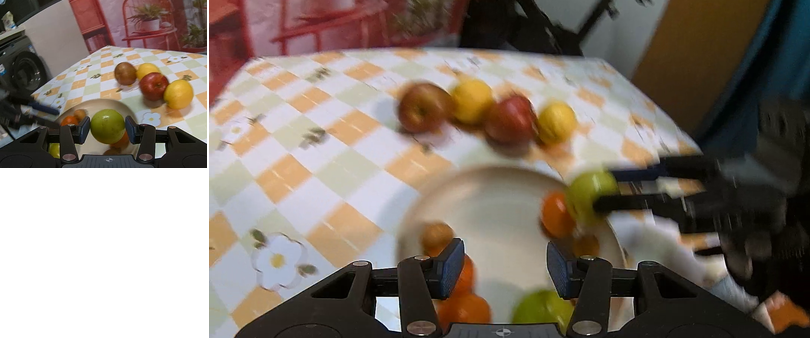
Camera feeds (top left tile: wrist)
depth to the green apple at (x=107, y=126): 0.130 metres
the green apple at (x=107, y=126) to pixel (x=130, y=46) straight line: 0.930 metres
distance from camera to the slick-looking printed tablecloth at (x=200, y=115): 0.191 metres
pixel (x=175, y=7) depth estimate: 0.760 metres
